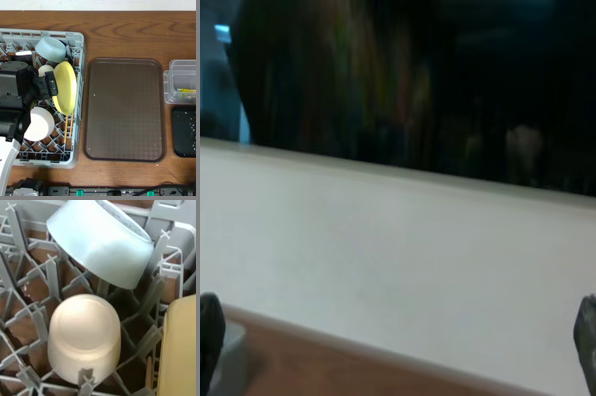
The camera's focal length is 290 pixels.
(1) Between the small white cup at (83, 339) and the light blue bowl at (102, 226), how far is it?
a) 19.7 centimeters
b) 10.1 centimeters
Solution: b
(2) distance camera the light blue bowl at (102, 226)
a) 79.2 centimeters
b) 25.7 centimeters
c) 45.2 centimeters
d) 138.9 centimeters
Solution: b
(3) What's the distance between point (126, 272) and point (10, 383)?
a) 28.9 centimeters
b) 16.6 centimeters
Solution: b
(4) Estimate how far from the lens the small white cup at (83, 339) is.
a) 22.7 centimeters
b) 15.4 centimeters
c) 33.3 centimeters
d) 49.0 centimeters
Solution: a
(5) Quick sanity check: point (126, 272) more than 10 centimeters out from the camera?
a) No
b) Yes
Solution: b
(6) Of the two, point (17, 276) and point (108, 344), which one is farther back?
a) point (108, 344)
b) point (17, 276)
Solution: b
(7) how far apart point (113, 246) and point (85, 269)
a) 17.1 centimeters
b) 10.7 centimeters
c) 27.4 centimeters
Solution: b
(8) Give the depth of point (85, 269) relative to the camera.
a) 77.5 centimeters
b) 36.4 centimeters
Solution: b
